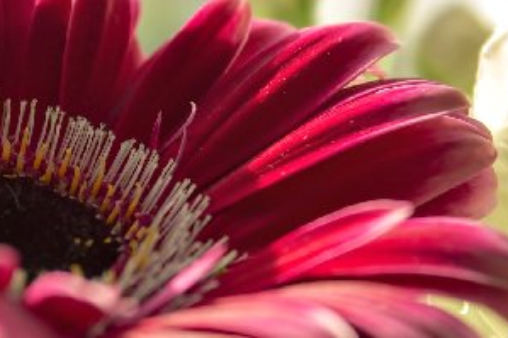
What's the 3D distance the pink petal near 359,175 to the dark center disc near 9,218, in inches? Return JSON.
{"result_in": 0.9}

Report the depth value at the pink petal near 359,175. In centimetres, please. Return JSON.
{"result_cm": 13.3}

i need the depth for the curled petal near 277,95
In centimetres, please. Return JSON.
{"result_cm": 13.9}

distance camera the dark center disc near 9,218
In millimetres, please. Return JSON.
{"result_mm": 136}

